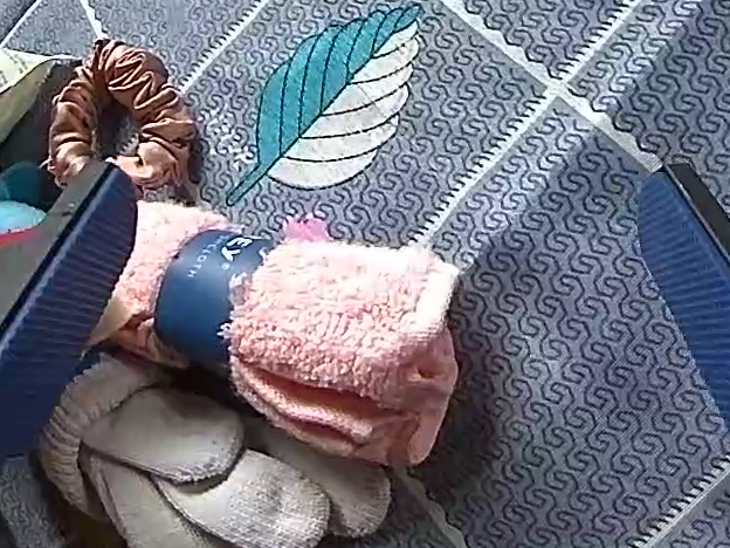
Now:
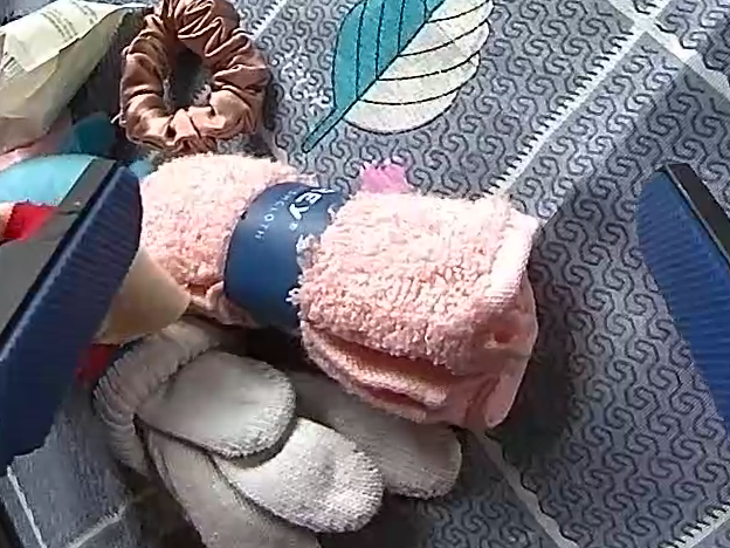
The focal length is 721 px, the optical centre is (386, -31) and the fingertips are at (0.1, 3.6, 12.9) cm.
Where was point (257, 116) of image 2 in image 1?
[183, 169]
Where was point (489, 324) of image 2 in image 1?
[414, 359]
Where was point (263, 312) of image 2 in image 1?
[193, 349]
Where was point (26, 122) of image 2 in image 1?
out of view
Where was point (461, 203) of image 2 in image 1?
[385, 250]
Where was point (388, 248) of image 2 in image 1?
[318, 287]
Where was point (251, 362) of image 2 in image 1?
[188, 396]
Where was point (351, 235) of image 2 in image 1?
[282, 276]
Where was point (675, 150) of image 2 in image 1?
[586, 206]
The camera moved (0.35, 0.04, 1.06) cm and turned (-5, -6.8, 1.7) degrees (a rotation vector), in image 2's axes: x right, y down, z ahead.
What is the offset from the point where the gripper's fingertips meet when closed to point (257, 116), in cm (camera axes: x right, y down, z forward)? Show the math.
Same point in image 1: (183, 169)
Lens distortion: too large to triangulate
Depth by eye ≈ 23.2 cm
Right of the camera = (x − centre x) × depth ÷ focal length = (257 − 386) × 23.2 ÷ 721 = -4.2 cm
Down from the camera = (y − centre y) × depth ÷ focal length = (116 − (-31)) × 23.2 ÷ 721 = 4.7 cm
Offset = (right, down, depth) − fingertips = (-4.2, 4.7, 23.2) − (0.1, 3.6, 12.9) = (-4.3, 1.1, 10.3) cm
If I closed now, would that point be between the fingertips? no
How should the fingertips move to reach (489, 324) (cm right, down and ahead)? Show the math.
Same point in image 1: (414, 359)
Lens distortion: too large to triangulate
Depth by eye ≈ 13.7 cm
Right of the camera ≈ 2.2 cm
Down from the camera ≈ 7.4 cm
Offset = (right, down, depth) − fingertips = (2.2, 7.4, 13.7) − (0.1, 3.6, 12.9) = (2.1, 3.8, 0.8) cm
If I closed now, would that point be between the fingertips? no
